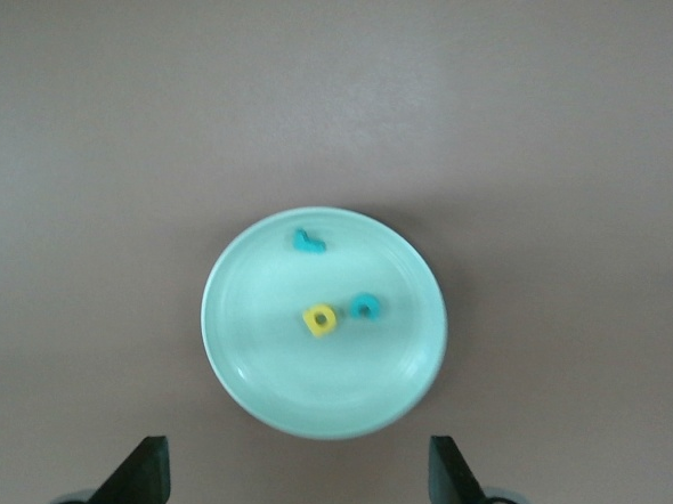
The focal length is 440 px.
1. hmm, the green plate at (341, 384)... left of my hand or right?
Right, that's it.
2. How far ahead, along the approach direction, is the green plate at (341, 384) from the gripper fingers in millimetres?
Around 218 millimetres forward.
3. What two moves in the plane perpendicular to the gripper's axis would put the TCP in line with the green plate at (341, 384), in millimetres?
Go 21 millimetres right and 50 millimetres down.
